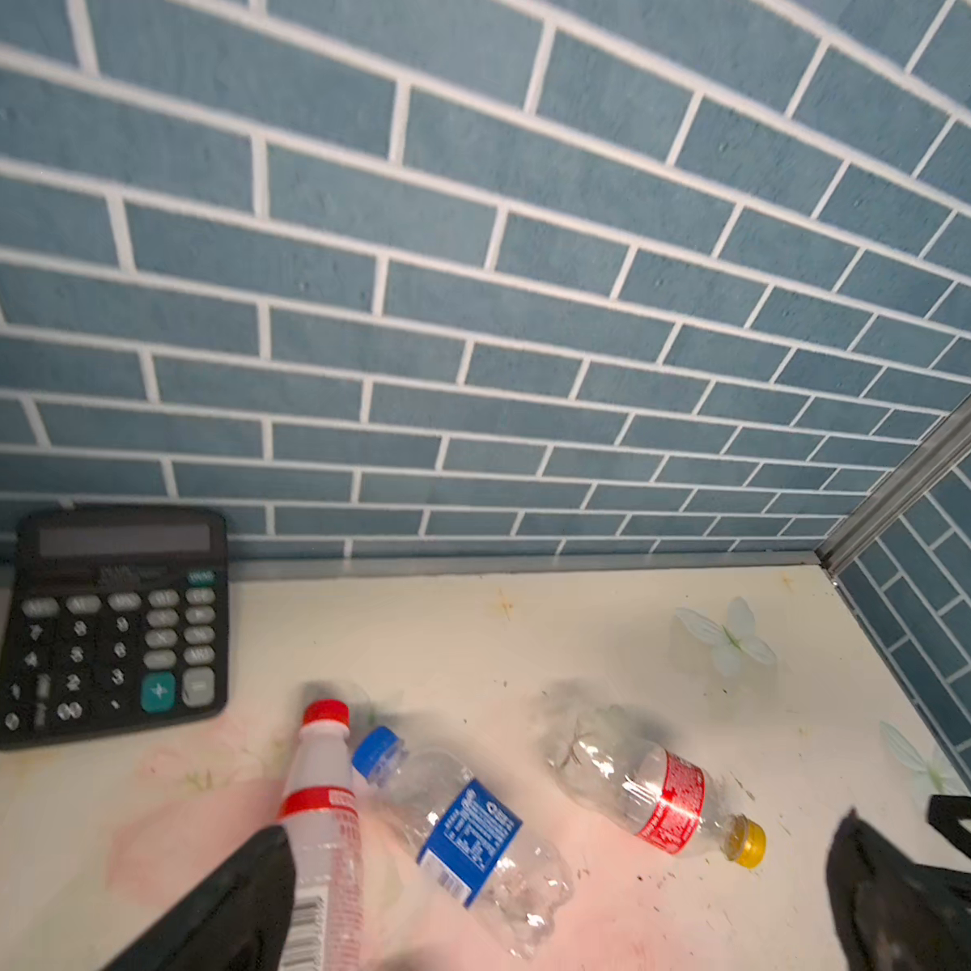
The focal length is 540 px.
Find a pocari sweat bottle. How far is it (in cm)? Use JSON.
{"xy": [489, 861], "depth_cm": 32.1}
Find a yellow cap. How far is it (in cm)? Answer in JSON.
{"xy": [753, 837], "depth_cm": 40.4}
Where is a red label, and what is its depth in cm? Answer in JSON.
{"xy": [672, 824], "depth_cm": 38.2}
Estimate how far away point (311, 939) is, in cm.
27.2
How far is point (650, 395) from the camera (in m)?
0.46
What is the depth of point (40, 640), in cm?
34.2
